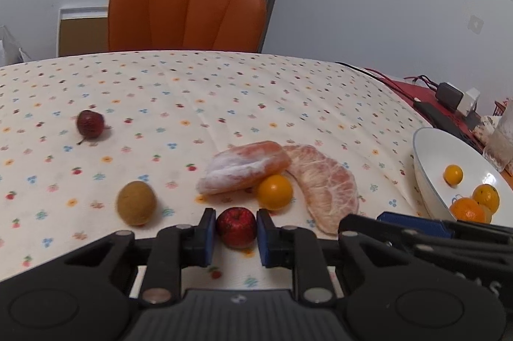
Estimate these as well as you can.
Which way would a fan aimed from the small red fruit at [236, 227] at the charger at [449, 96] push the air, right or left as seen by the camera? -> right
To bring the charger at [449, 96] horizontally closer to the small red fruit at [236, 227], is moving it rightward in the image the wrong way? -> yes
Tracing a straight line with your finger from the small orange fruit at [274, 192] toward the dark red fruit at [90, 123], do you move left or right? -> left
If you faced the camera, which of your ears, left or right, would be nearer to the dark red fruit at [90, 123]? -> right
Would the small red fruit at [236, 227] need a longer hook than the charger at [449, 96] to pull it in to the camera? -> no
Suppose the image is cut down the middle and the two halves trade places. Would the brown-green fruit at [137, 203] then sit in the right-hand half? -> yes
